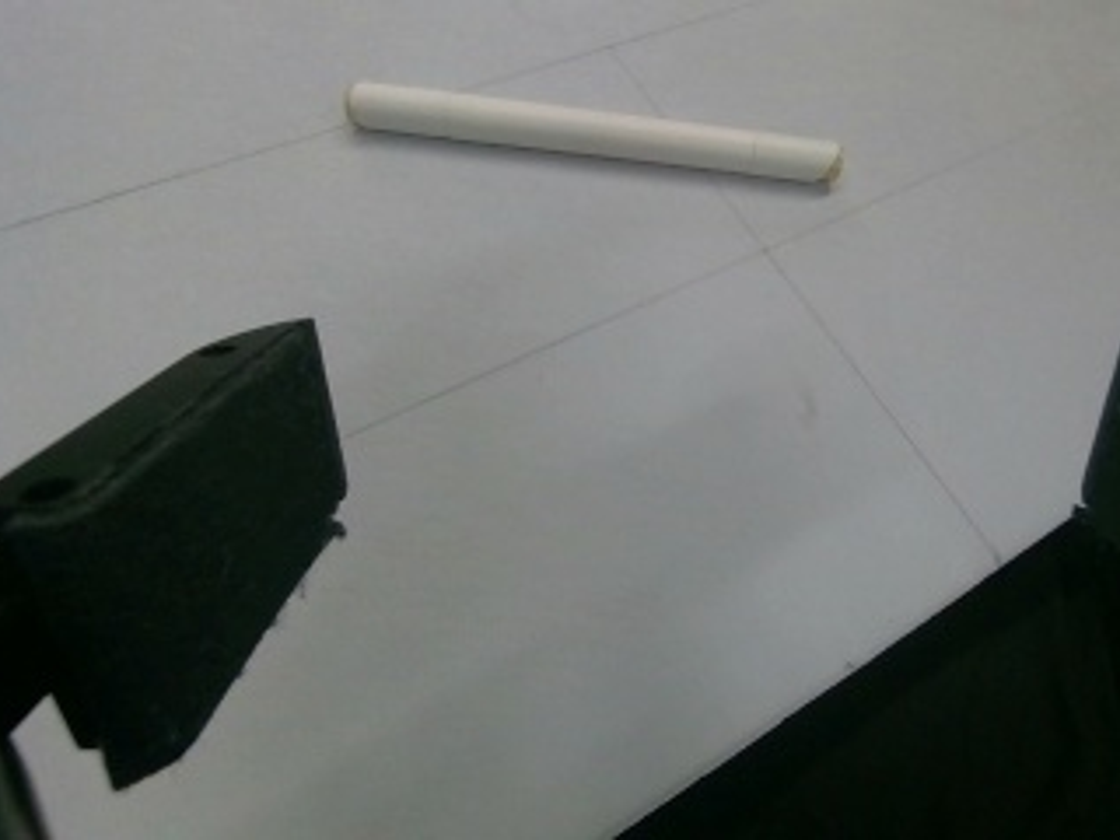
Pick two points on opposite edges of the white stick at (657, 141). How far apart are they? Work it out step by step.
Actual size ≈ 14.5 cm
Endpoints: (346, 102), (840, 164)
Size in the image = √((840 - 346)² + (164 - 102)²) = 498 px
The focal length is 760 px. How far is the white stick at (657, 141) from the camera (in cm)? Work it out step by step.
Distance from the camera = focal length × actual size / size in the image = 760 × 14.5 / 498 = 22.1 cm
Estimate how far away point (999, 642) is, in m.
0.184
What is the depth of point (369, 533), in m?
0.172
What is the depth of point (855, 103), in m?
0.257
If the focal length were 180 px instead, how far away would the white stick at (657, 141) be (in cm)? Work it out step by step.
Distance from the camera = focal length × actual size / size in the image = 180 × 14.5 / 498 = 5.2 cm
